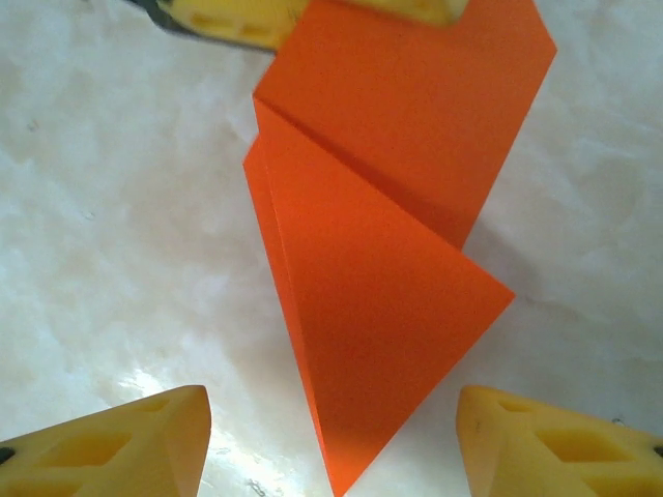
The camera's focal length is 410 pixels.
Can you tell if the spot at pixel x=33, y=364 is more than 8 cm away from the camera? Yes
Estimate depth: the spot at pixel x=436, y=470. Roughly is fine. Approx. 6 in
